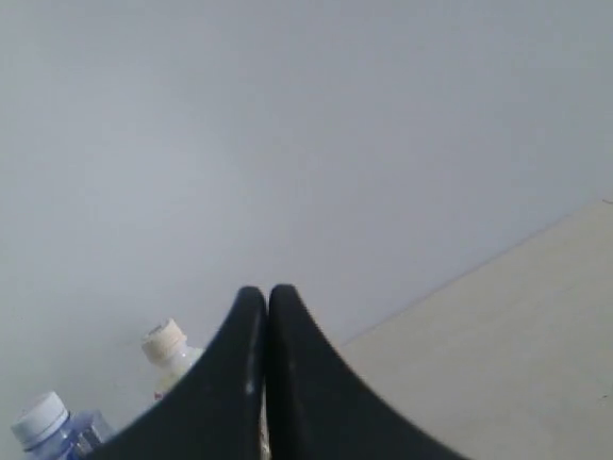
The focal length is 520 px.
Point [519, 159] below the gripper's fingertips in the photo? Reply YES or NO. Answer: NO.
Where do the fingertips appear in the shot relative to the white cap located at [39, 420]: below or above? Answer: Above.
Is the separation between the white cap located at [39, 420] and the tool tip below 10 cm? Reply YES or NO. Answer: NO.
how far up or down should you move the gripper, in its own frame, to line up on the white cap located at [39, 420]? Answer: 18.3 cm down.
